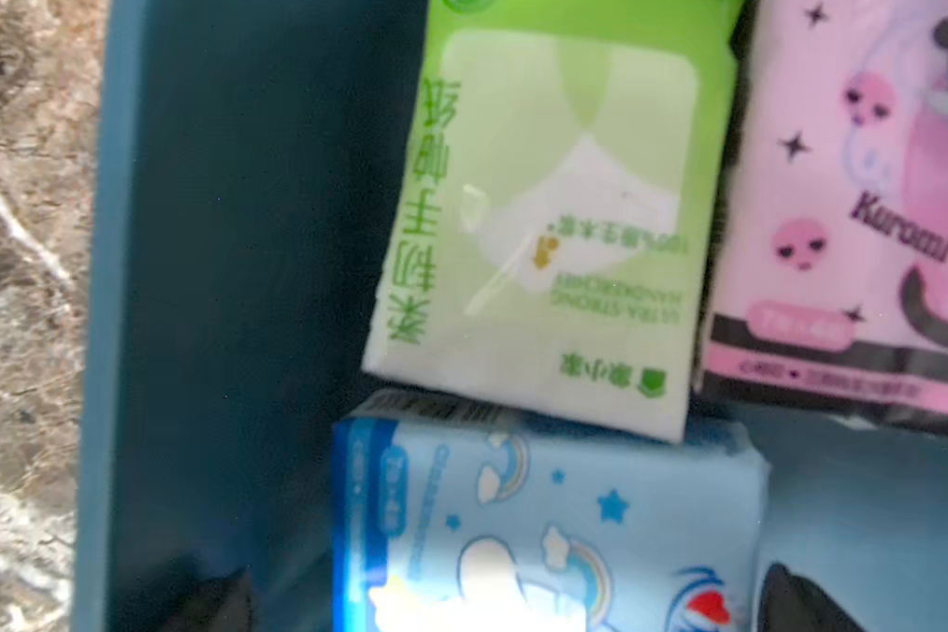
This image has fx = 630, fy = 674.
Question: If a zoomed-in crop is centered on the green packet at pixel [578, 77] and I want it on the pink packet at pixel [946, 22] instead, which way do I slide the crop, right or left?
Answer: right

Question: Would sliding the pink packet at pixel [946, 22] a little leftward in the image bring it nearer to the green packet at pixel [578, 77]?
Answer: yes

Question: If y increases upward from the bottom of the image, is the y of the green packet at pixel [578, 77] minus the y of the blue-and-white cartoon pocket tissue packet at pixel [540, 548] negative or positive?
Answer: positive

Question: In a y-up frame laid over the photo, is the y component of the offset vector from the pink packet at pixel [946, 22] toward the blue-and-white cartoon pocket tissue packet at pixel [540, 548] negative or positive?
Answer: negative

